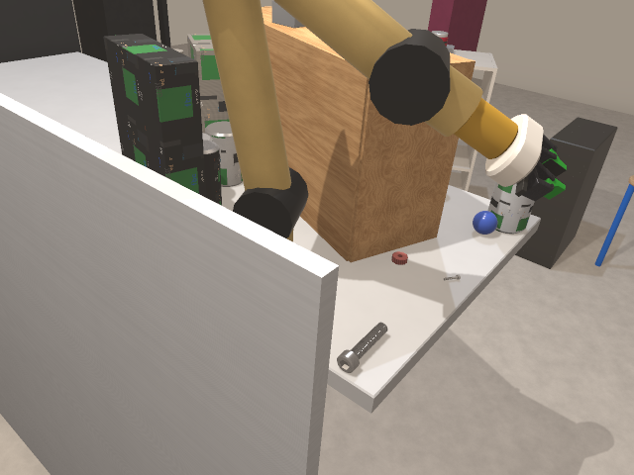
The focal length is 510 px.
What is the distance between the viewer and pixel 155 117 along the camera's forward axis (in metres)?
0.69

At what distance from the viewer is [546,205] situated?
7.473 feet

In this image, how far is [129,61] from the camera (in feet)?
2.33

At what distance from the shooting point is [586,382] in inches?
70.88

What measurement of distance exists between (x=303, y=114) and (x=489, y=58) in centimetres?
187.1

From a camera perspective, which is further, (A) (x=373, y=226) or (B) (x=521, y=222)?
(B) (x=521, y=222)

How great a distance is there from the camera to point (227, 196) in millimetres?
966

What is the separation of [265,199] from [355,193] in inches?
6.47

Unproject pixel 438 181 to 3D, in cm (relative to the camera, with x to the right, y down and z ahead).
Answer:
(19.4, -9.0, 81.4)

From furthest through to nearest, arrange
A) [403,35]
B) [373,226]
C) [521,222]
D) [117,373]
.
[521,222] > [373,226] > [117,373] > [403,35]

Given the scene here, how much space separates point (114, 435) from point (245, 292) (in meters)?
0.57

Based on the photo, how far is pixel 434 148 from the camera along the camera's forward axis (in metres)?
0.77

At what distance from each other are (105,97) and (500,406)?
1.55 metres

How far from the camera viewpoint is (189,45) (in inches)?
44.25

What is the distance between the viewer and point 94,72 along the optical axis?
1601mm

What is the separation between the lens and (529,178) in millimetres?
550

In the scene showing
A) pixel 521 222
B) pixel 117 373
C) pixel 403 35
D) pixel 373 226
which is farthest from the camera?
pixel 521 222

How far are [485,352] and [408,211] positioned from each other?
1.28 meters

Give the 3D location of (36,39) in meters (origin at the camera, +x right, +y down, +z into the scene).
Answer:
(-0.931, -0.659, 1.684)

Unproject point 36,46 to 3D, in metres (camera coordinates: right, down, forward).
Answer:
(-0.936, -0.639, 1.692)

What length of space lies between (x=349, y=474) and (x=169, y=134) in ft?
3.77

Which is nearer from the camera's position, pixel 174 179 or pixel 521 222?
pixel 174 179
